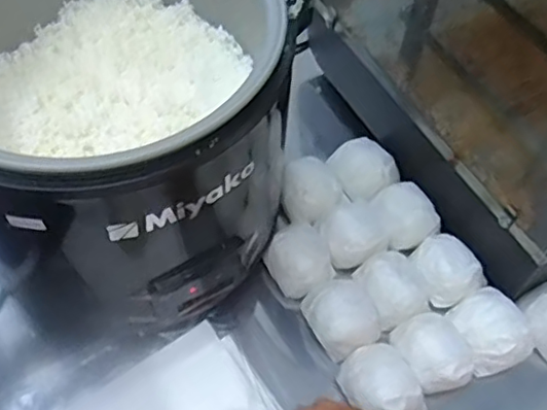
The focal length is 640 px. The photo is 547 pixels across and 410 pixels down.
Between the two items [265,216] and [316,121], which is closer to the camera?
[265,216]

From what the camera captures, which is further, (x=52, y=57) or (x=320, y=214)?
(x=320, y=214)

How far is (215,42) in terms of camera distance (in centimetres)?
71.7

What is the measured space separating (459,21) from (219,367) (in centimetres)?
46.6

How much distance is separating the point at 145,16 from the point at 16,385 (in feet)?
1.435

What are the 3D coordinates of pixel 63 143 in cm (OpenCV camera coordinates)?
(-21.1, -6.1, 62.9)

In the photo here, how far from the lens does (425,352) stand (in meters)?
0.703

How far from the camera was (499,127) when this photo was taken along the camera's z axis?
739 millimetres

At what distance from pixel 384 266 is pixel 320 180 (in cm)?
14.8

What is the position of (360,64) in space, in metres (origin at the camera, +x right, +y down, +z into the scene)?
(0.116, -0.187, 0.847)

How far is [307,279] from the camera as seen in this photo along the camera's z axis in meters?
0.742

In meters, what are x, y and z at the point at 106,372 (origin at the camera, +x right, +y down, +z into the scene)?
(-0.183, 0.183, 0.696)

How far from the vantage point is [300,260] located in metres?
0.745

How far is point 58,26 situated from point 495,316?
597 mm

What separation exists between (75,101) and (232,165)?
0.184 meters

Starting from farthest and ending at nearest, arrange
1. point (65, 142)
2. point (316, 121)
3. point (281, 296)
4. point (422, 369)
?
1. point (316, 121)
2. point (281, 296)
3. point (422, 369)
4. point (65, 142)

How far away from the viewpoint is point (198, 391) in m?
0.676

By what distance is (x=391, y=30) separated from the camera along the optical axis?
79.6cm

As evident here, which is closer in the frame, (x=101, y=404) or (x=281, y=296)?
(x=101, y=404)

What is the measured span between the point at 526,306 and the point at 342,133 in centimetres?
37.1

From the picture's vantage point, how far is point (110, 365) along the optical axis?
27.68 inches

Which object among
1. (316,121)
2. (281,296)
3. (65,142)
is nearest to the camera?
(65,142)

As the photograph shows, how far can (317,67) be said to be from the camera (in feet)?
3.177
